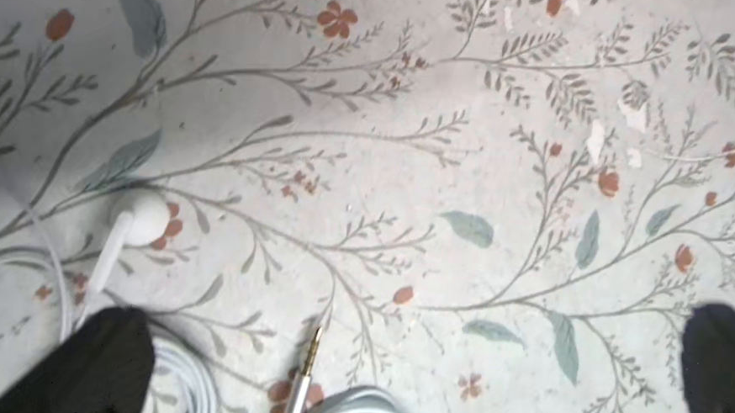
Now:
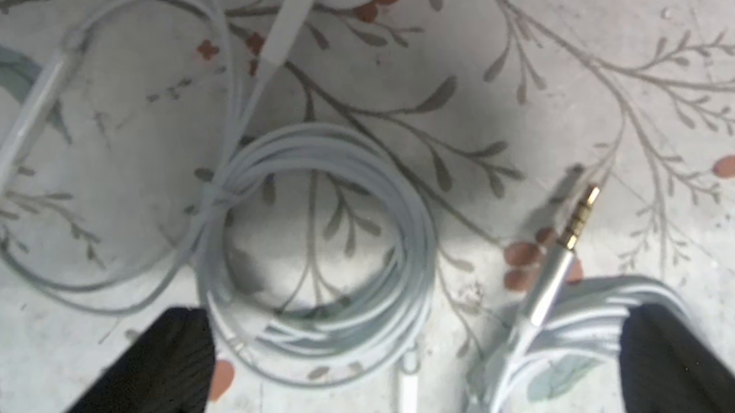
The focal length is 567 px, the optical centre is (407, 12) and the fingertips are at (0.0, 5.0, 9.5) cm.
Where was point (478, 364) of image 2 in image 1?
out of view
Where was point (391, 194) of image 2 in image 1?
[184, 369]
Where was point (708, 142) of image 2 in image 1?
[388, 282]
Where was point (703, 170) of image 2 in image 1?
[388, 301]
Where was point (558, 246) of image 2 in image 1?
[302, 379]
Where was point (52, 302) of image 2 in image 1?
out of view
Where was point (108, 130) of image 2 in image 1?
out of view
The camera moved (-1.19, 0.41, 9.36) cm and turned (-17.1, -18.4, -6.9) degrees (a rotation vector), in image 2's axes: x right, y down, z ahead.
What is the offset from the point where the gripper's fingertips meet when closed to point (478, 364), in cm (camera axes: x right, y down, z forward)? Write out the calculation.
Same point in image 1: out of view, so can't triangulate
Depth ≈ 13.1 cm
Right of the camera ≈ 1.6 cm
Down from the camera ≈ 7.6 cm
Offset = (right, down, depth) - fingertips = (1.6, 7.6, 13.1) - (0.0, 5.0, 9.5) = (1.6, 2.6, 3.6) cm
Between the fingers? no
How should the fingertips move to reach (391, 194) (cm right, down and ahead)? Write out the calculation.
Same point in image 1: (184, 369)
Lens distortion: small, but non-square pixels can throw off triangulation
Depth ≈ 12.1 cm
Right of the camera ≈ -0.4 cm
Down from the camera ≈ 3.6 cm
Offset = (right, down, depth) - fingertips = (-0.4, 3.6, 12.1) - (0.0, 5.0, 9.5) = (-0.4, -1.4, 2.6) cm
Between the fingers? no
